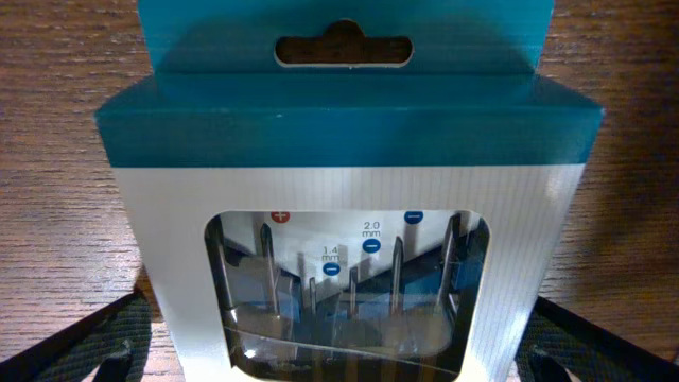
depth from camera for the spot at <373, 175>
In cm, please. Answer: 5.5
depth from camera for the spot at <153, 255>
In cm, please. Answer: 6.3
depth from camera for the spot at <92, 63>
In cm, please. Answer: 6.8
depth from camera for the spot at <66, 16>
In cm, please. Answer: 6.4
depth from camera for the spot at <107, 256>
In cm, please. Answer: 8.9
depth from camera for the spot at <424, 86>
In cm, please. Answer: 5.8
